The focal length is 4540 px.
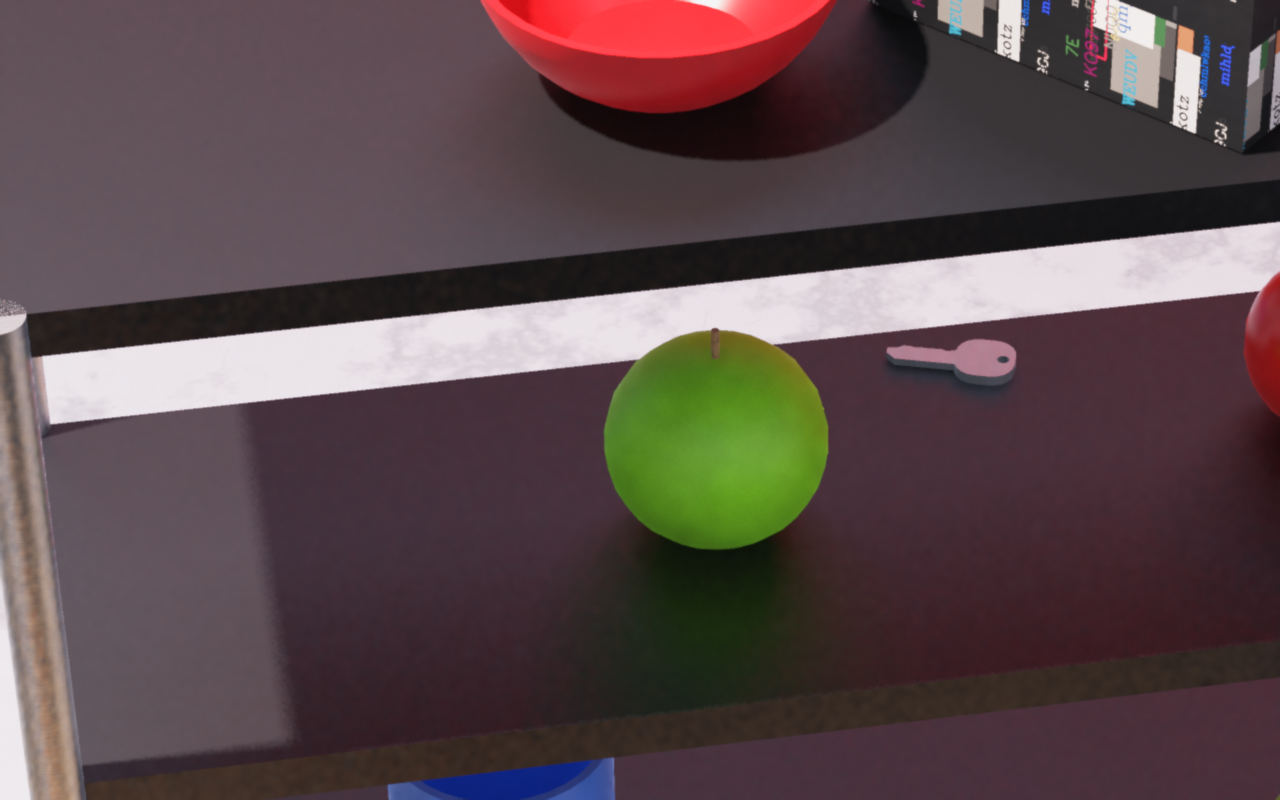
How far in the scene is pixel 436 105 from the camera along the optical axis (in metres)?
1.30

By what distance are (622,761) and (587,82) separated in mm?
384

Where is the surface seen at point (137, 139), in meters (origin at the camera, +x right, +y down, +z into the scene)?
(-0.143, -0.074, 1.293)

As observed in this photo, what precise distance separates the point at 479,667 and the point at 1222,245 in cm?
188.2

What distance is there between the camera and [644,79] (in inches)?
49.64

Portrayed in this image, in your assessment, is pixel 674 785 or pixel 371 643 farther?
pixel 674 785

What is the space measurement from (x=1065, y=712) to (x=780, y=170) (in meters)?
0.39

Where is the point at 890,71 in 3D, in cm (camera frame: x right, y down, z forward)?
(7.2, -9.5, 131.4)

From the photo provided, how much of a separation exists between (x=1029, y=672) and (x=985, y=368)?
0.480ft

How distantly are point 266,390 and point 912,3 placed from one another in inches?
69.82

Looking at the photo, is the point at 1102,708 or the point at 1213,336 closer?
the point at 1213,336

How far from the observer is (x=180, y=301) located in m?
1.23

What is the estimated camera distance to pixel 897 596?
1391 mm

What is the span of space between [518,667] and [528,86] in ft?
0.59

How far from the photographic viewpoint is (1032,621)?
4.528 feet

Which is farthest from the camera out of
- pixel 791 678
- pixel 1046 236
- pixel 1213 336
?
pixel 1213 336

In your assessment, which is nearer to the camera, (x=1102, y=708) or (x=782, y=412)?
(x=782, y=412)

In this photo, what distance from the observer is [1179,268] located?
3.16 m

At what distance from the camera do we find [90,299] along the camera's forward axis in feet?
4.04

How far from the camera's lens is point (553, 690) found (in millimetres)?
1359

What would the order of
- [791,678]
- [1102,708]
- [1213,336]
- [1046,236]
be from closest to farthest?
1. [1046,236]
2. [791,678]
3. [1213,336]
4. [1102,708]

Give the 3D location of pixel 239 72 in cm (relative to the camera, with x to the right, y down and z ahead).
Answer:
(-11.6, -9.5, 132.0)

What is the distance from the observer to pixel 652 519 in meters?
1.39
